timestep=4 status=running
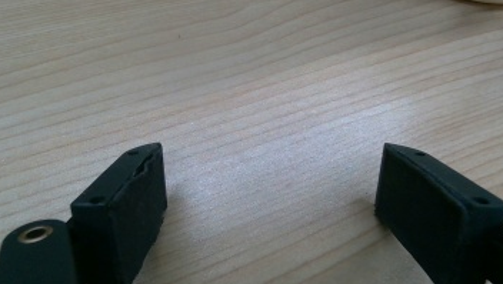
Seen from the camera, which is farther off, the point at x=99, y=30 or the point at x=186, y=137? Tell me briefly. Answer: the point at x=99, y=30
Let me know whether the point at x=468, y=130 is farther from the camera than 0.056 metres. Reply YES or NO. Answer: YES
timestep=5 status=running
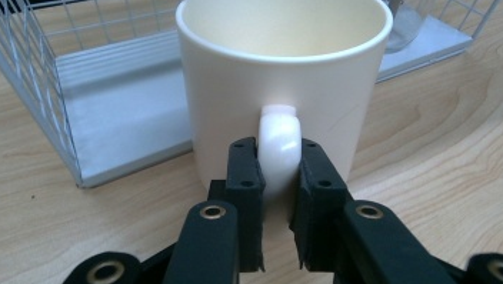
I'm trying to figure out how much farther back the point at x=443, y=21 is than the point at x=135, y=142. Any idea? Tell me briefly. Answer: Roughly 0.171 metres.
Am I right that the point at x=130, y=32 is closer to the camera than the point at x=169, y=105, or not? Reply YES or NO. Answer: NO
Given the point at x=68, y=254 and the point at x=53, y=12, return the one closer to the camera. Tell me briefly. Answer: the point at x=68, y=254
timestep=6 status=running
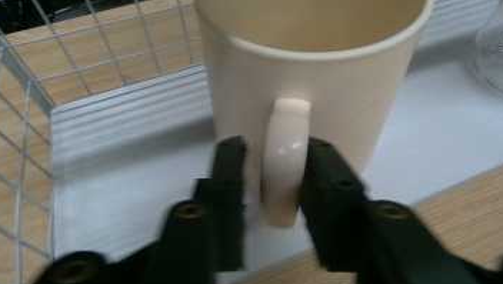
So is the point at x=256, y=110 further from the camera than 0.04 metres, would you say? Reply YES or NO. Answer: YES
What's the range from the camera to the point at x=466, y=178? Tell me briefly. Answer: Somewhere near 0.165 metres.
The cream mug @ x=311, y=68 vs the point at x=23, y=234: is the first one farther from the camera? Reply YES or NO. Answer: NO
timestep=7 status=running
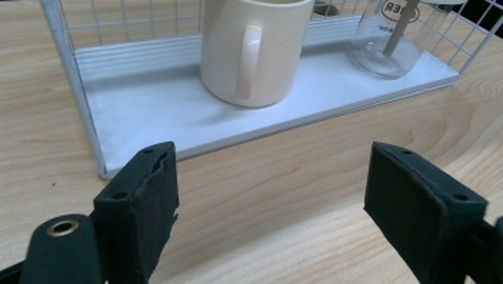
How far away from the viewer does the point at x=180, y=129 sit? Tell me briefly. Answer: 0.240 metres.
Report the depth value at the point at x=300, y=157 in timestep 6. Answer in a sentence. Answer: The point at x=300, y=157 in timestep 6 sits about 0.076 metres away.
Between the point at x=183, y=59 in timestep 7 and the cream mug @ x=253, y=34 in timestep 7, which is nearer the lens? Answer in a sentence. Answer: It's the cream mug @ x=253, y=34 in timestep 7.
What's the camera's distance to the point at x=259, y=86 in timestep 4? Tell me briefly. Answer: Around 0.130 metres.
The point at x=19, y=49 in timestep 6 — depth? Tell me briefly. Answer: About 0.275 metres.
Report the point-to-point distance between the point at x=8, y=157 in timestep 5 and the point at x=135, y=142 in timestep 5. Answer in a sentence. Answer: It's about 0.097 metres.
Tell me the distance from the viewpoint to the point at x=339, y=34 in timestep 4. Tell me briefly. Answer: Roughly 0.147 metres.
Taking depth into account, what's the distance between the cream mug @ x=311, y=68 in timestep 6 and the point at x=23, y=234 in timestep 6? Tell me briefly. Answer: Best guess: 0.184 metres.
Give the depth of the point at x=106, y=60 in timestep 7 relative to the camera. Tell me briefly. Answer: About 0.282 metres.
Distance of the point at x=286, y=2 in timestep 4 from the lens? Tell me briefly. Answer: Approximately 0.158 metres.
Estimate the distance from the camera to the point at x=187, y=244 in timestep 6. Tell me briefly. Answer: Somewhere near 0.059 metres.
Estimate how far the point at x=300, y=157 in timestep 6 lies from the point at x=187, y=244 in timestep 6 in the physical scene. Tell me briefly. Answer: Looks like 0.034 metres.
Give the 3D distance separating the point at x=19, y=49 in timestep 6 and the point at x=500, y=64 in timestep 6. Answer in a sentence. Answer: The distance is about 0.371 metres.
